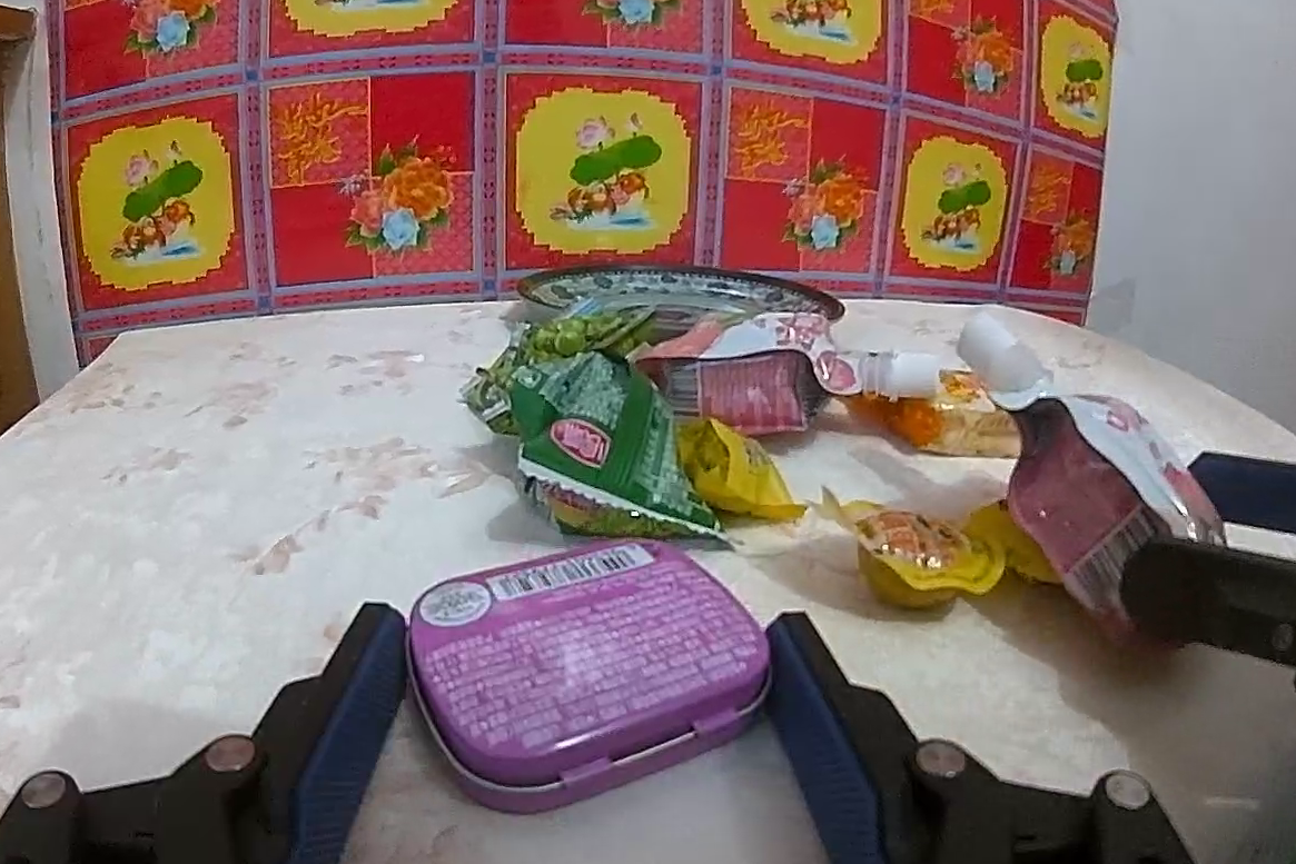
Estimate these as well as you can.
What's the end-to-end length of the small yellow packet at <729, 470>?
Options: 32 mm | 47 mm | 22 mm
32 mm
Of the two, the purple tin and the green packet at <599, 435>, which is closest to the camera?
Options: the green packet | the purple tin
the purple tin
Using depth, how far is the small yellow packet at <729, 470> from the purple tin at <567, 676>?
Options: 180 mm | 392 mm | 83 mm
83 mm
